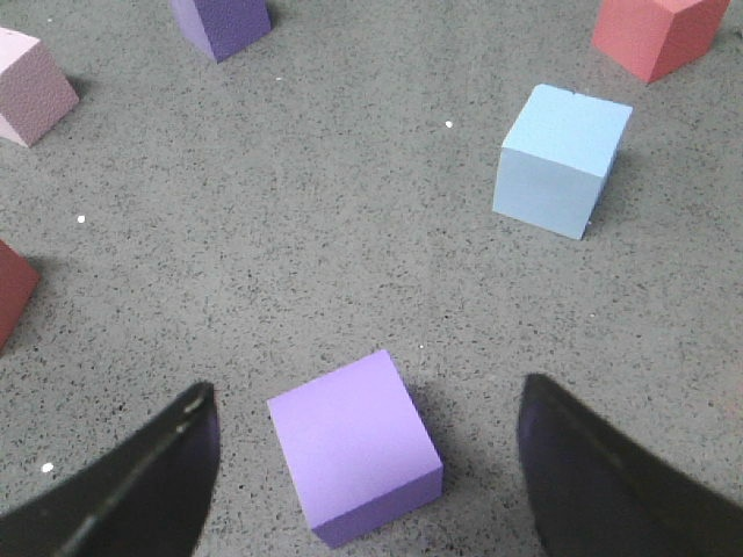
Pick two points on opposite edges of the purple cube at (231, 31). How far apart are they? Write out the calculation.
Physical size: about 7.6 cm
Edge pixels: (181, 31), (269, 31)
Apparent size = 269 - 181 = 88 px
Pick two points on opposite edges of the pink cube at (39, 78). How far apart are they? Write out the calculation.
Physical size: about 7.3 cm
Edge pixels: (39, 41), (39, 137)
Apparent size = 137 - 41 = 96 px
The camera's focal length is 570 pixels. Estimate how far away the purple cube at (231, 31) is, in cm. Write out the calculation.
Depth = focal length * physical size / apparent size = 570 * 7.6 / 88 = 49.2 cm
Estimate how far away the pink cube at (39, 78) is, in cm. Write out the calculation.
Depth = focal length * physical size / apparent size = 570 * 7.3 / 96 = 43.3 cm
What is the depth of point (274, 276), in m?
0.372
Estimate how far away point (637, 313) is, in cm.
33.5
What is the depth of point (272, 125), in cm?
44.8
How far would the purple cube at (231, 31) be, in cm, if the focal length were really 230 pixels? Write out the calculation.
Depth = focal length * physical size / apparent size = 230 * 7.6 / 88 = 19.9 cm
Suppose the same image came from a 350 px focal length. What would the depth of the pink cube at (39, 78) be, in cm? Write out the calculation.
Depth = focal length * physical size / apparent size = 350 * 7.3 / 96 = 26.6 cm
